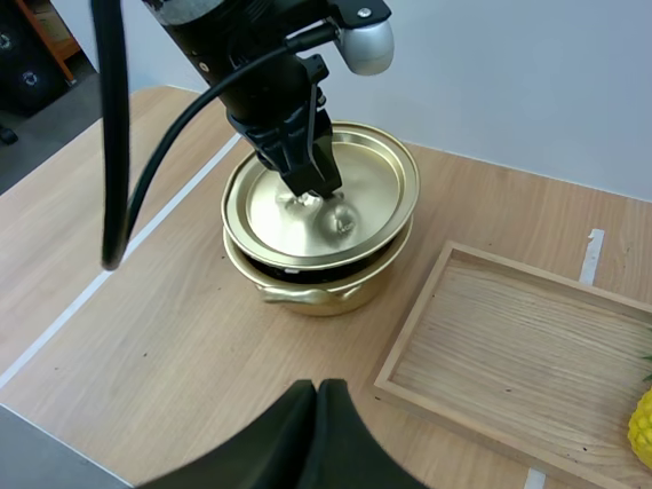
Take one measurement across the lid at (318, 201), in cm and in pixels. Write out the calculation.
Real span: about 16.6 cm
Endpoints: (229, 235), (415, 165)
Span in the image = sqrt((415 - 229)^2 + (235 - 165)^2) = 199 px
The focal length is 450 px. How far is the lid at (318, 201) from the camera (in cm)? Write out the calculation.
Distance from the camera = focal length * real span / span in the image = 450 * 16.6 / 199 = 37.5 cm
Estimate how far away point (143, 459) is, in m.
0.346
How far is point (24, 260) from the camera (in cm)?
48.2
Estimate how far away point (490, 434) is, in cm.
31.6
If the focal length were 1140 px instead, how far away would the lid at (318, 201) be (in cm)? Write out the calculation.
Distance from the camera = focal length * real span / span in the image = 1140 * 16.6 / 199 = 95.1 cm
